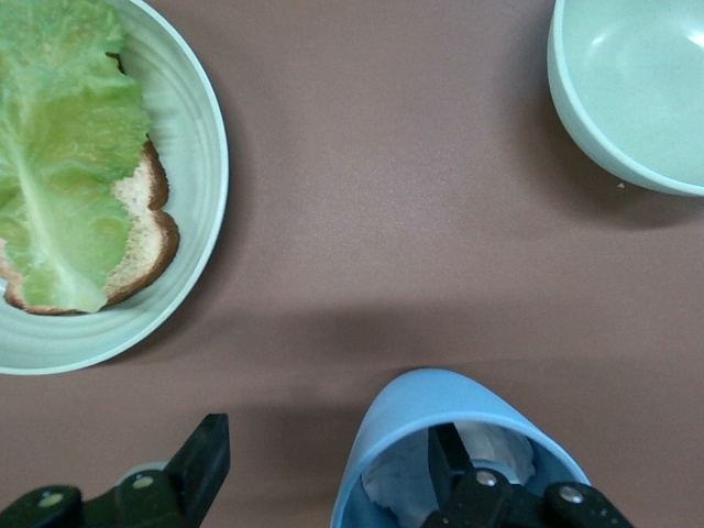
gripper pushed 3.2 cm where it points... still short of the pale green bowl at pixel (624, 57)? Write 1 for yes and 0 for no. 1
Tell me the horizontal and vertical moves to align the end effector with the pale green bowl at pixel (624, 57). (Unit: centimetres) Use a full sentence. In the plane normal to the approach direction, the tool must move to align with the pale green bowl at pixel (624, 57) by 14.0 cm to the right and 16.0 cm up.
